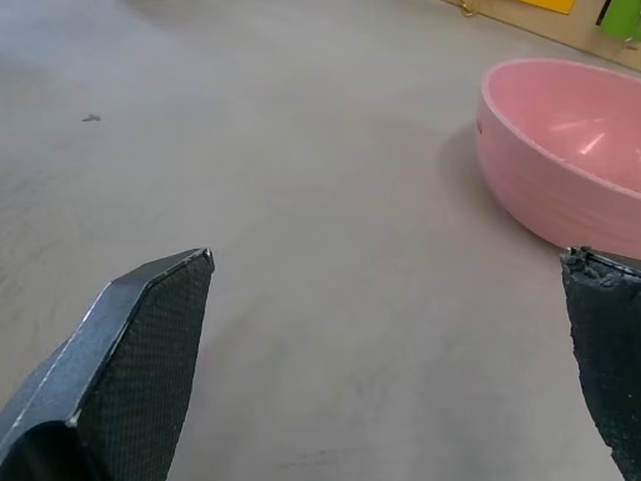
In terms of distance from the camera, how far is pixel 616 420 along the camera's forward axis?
0.254ft

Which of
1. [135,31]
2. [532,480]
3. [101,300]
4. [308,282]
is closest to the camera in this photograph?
[101,300]

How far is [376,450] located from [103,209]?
149 millimetres

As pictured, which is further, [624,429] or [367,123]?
[367,123]

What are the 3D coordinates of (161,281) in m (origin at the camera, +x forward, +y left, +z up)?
(0.082, 0.026, -0.007)

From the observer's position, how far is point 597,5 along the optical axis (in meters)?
0.441

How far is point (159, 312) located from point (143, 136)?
0.205 metres

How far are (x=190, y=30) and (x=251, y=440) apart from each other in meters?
0.330

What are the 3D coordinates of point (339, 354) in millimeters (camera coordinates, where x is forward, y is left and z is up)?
(173, -7, -39)

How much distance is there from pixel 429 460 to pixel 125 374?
4.31 inches

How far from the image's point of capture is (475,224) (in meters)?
0.238

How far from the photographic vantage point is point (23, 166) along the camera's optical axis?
0.755ft

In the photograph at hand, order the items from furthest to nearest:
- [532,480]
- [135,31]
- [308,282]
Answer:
[135,31], [308,282], [532,480]

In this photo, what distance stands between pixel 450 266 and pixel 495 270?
0.020 meters

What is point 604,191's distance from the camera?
0.603 ft

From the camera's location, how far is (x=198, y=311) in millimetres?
96

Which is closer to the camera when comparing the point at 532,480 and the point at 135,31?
the point at 532,480

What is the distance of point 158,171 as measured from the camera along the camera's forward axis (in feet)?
0.785

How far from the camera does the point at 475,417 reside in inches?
6.24

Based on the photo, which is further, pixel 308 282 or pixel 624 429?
pixel 308 282

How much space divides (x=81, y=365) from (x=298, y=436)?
0.319 feet

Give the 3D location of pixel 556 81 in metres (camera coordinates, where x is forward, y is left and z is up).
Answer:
(0.271, -0.133, 0.090)

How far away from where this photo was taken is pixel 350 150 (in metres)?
0.276
